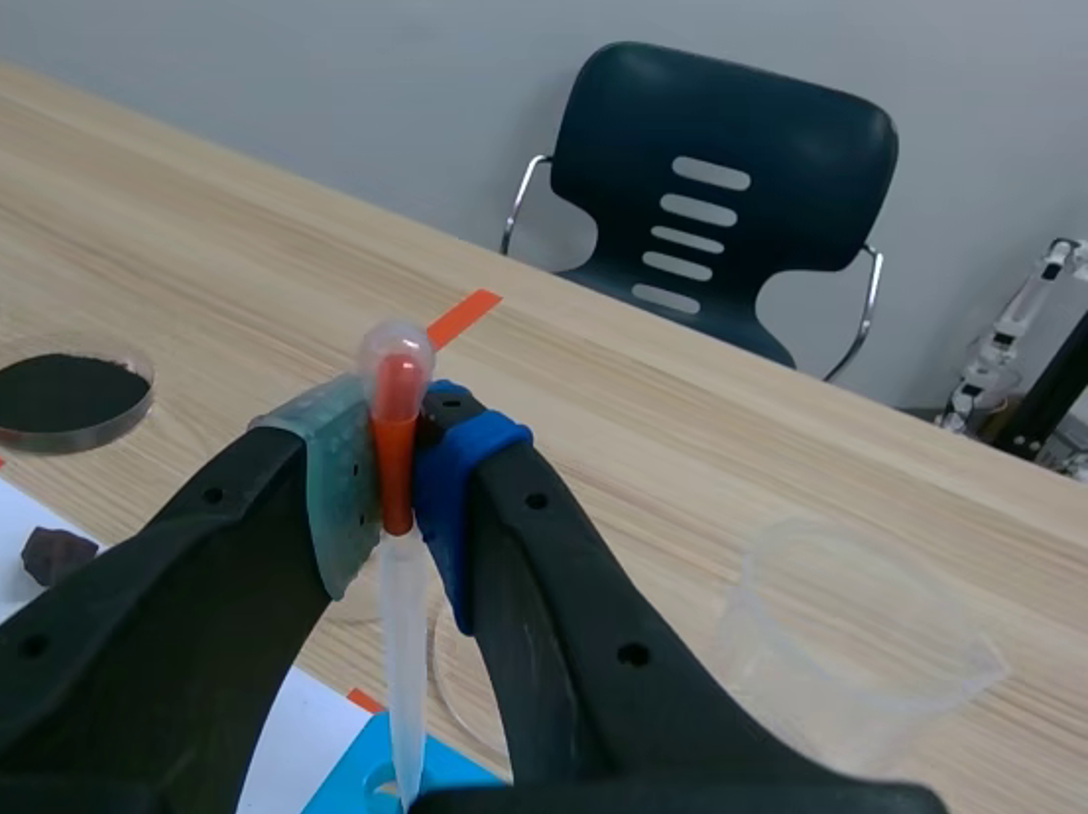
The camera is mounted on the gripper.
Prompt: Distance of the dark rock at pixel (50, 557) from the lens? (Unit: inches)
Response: 11.8

